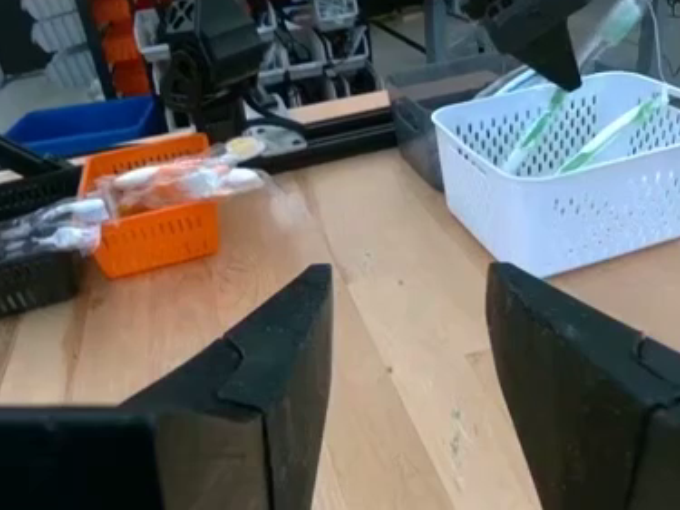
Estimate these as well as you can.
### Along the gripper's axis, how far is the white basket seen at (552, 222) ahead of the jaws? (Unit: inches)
9.8 in

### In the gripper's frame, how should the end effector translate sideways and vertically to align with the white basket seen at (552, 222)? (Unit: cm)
right 11.8 cm and down 9.9 cm

